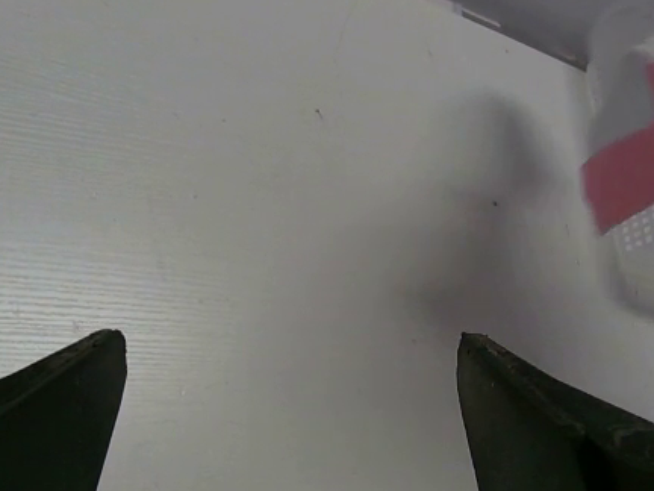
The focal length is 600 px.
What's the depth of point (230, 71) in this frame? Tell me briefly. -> From the lens, point (230, 71) is about 17.9 inches away.
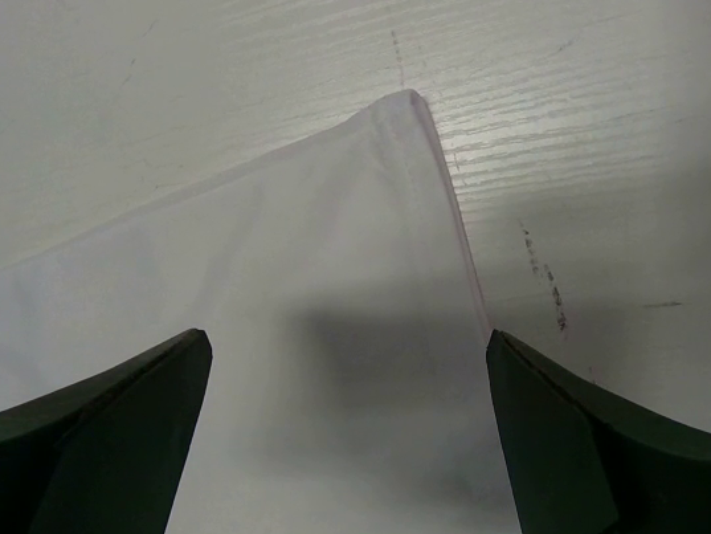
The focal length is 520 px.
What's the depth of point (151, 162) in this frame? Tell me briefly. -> From the lens, point (151, 162) is about 8.1 inches away.
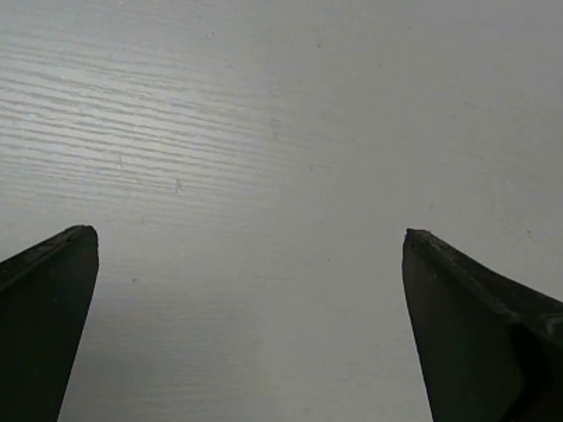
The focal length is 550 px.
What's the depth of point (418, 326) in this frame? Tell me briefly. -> From the lens, point (418, 326) is about 5.4 inches away.
